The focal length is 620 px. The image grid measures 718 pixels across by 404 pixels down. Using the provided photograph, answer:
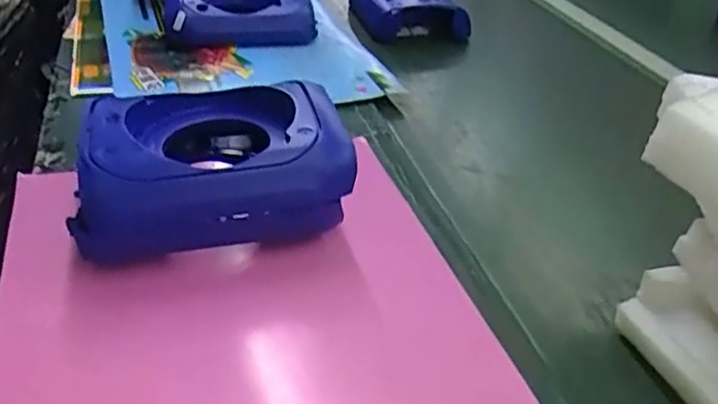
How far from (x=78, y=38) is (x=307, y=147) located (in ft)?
2.19

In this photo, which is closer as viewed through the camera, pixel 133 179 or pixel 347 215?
pixel 133 179

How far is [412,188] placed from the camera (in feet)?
2.33

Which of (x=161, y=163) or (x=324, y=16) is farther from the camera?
(x=324, y=16)

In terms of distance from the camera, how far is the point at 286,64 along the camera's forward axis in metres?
1.02

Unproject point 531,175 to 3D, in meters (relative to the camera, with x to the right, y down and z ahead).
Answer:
(0.207, -0.032, 0.738)

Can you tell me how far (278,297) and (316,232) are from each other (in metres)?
0.07

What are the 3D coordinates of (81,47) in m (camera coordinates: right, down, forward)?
(-0.436, -0.244, 1.013)

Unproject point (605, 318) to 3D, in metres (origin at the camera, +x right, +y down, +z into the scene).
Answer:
(0.226, 0.107, 0.559)

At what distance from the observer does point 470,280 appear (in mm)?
582

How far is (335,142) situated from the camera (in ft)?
1.83

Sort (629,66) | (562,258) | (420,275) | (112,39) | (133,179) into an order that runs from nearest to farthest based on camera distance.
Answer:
(133,179) → (420,275) → (562,258) → (112,39) → (629,66)

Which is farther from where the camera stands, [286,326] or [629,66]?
[629,66]

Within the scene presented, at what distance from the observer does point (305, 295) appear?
57.3 cm

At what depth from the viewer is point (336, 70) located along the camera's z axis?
3.326 ft

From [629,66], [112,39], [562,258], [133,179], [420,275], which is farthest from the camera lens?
[629,66]

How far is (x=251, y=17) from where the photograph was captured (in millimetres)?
1118

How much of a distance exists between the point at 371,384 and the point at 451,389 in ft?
0.25

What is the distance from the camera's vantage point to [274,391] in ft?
1.92

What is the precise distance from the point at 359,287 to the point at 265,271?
8.7 centimetres

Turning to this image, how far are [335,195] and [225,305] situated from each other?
15.1 cm

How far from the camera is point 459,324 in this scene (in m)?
0.53
